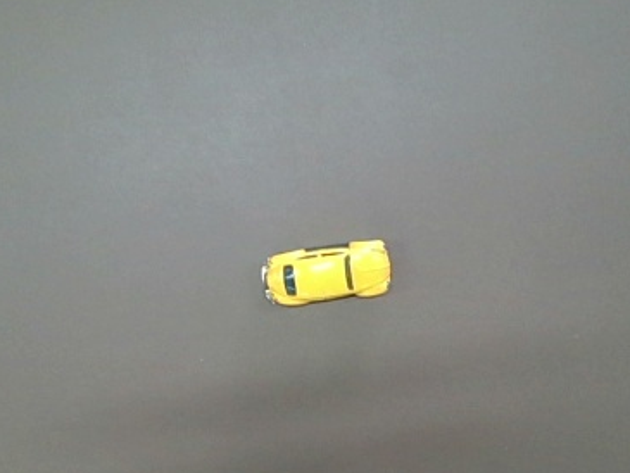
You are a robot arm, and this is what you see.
- how long is the thing, the yellow beetle car
Use cm. No need to be exact. Digits only.
= 11
